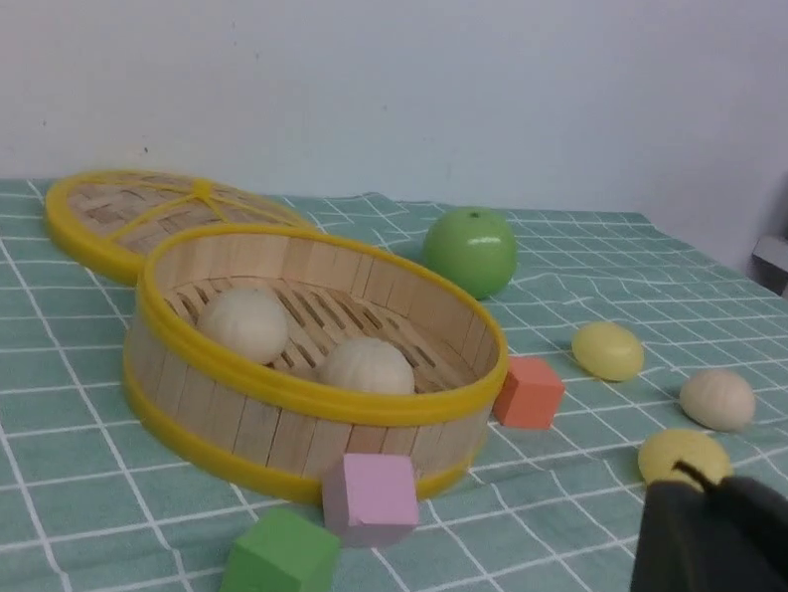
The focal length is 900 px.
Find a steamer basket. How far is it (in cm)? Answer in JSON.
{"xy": [257, 423], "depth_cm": 42.5}
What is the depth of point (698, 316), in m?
0.869
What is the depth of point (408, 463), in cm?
42.9
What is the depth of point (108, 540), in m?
0.379
